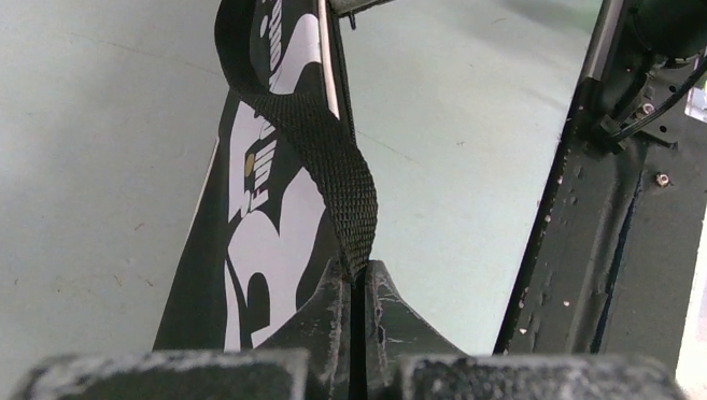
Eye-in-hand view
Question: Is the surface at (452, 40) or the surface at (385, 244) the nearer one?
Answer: The surface at (385, 244)

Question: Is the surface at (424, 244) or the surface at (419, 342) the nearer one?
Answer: The surface at (419, 342)

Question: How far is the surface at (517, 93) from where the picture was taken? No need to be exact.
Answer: 36 centimeters

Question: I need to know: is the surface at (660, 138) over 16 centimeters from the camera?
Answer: Yes

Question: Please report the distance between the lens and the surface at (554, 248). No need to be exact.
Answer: 32 centimeters

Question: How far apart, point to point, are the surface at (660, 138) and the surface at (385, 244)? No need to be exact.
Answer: 24 centimeters

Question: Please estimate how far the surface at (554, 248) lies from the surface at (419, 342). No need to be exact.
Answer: 28 centimeters

